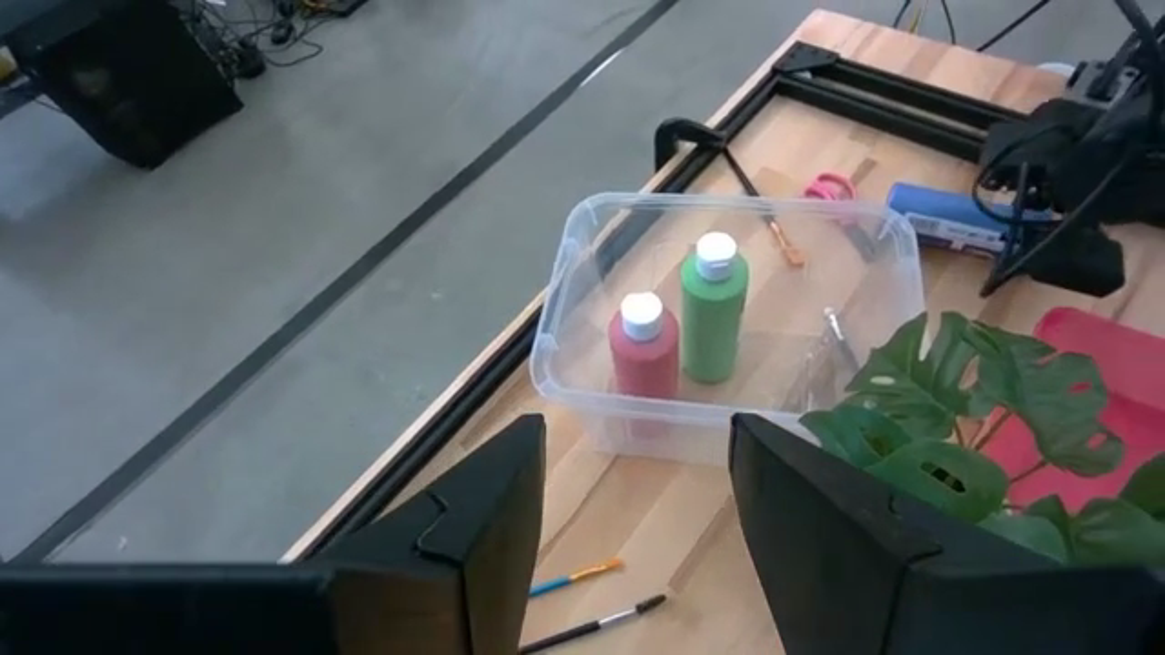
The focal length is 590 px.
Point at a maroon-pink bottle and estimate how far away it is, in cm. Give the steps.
Position in the image: (645, 326)
Edges: (610, 345), (678, 345)
Apparent span = 678 - 610 = 68 px
True span ≈ 4.8 cm
Distance = focal length * true span / apparent span = 590 * 4.8 / 68 = 41.6 cm
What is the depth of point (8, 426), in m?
1.771
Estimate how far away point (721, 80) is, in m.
2.124
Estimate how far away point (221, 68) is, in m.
2.531
